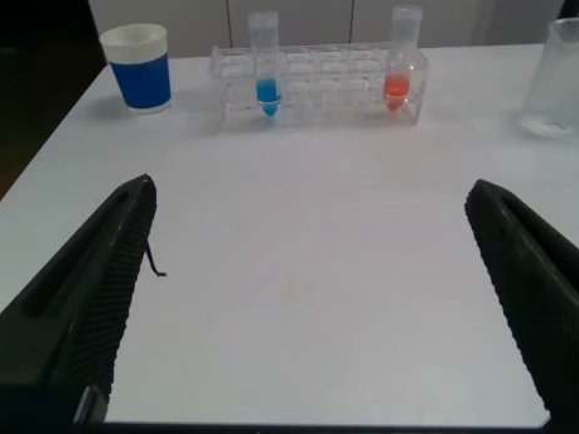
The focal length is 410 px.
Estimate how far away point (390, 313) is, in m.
0.28
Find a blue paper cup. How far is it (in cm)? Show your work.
Location: (133, 56)
Edge pixels: (133, 24), (137, 112)
Span in the image = √((137 - 133)² + (112 - 24)²) = 88 px
Real span ≈ 10.9 cm
Distance = focal length · real span / span in the image = 410 · 10.9 / 88 = 50.8 cm
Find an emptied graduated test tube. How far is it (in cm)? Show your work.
Location: (264, 23)
Edge pixels: (263, 11), (266, 113)
Span in the image = √((266 - 263)² + (113 - 11)²) = 102 px
Real span ≈ 10.7 cm
Distance = focal length · real span / span in the image = 410 · 10.7 / 102 = 43.0 cm
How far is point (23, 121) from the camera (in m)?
2.08
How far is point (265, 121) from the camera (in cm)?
48.6
